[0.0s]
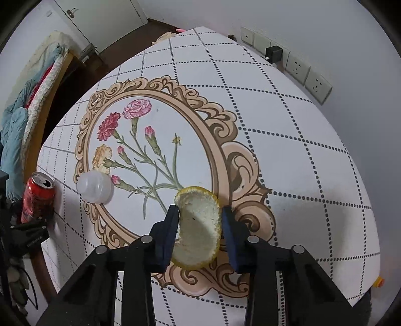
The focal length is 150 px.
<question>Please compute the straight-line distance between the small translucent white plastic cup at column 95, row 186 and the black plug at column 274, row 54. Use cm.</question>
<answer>57.9</answer>
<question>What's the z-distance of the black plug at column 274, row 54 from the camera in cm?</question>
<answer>35.4</answer>
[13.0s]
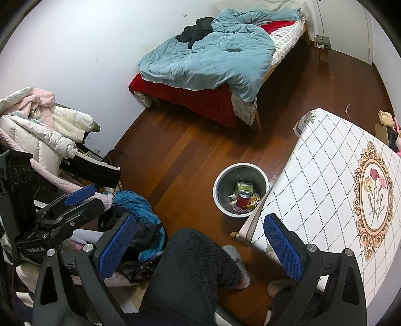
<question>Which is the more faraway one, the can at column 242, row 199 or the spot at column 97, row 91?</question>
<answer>spot at column 97, row 91</answer>
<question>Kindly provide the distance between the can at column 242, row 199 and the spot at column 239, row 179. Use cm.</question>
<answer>11.5</answer>
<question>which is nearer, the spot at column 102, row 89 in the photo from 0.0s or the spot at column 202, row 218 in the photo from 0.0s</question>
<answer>spot at column 202, row 218 in the photo from 0.0s</answer>
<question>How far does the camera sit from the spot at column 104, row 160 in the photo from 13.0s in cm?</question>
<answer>159.5</answer>
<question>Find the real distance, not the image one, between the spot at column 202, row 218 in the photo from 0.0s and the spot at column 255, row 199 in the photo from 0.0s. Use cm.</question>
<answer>5.0</answer>
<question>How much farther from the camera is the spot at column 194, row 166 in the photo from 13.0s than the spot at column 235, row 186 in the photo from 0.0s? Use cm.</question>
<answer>103.4</answer>
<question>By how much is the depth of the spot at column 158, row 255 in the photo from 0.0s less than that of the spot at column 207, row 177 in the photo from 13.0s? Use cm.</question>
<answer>100.3</answer>
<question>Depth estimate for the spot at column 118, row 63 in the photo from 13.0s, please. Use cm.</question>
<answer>130.9</answer>
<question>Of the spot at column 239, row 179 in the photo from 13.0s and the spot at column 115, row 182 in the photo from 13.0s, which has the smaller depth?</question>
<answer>spot at column 239, row 179 in the photo from 13.0s</answer>
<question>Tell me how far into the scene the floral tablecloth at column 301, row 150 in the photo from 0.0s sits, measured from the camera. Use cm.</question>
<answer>12.7</answer>
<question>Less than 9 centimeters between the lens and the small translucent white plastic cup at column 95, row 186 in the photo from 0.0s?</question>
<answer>No</answer>
